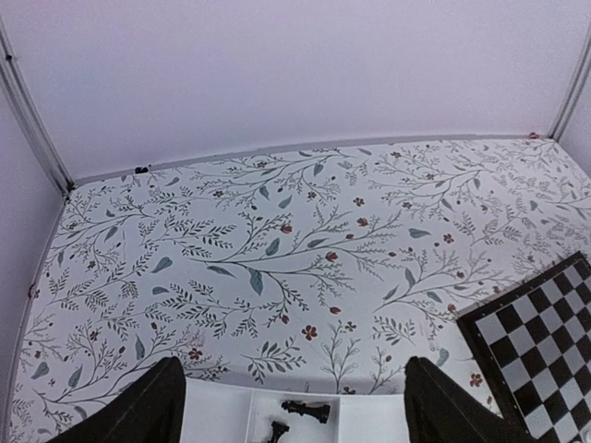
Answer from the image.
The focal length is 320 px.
Q: Report the depth value at the surface at (416, 326).
Options: 32.5 cm | 65.3 cm
A: 32.5 cm
Q: Quick check: how far is the surface at (488, 92) from the surface at (464, 258)?
Options: 39.7 cm | 19.1 cm
A: 39.7 cm
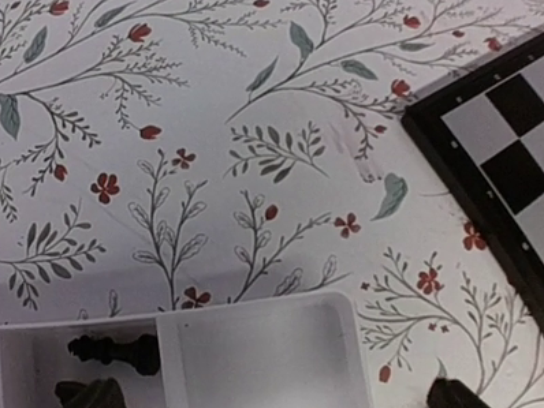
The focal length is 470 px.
Q: Report the depth value at the surface at (276, 225).
Options: 13.3 cm | 23.2 cm
A: 23.2 cm
Q: Quick check: how far is the surface at (483, 171) from the surface at (212, 285)?
Options: 45.3 cm | 79.7 cm | 14.7 cm | 25.8 cm
A: 14.7 cm
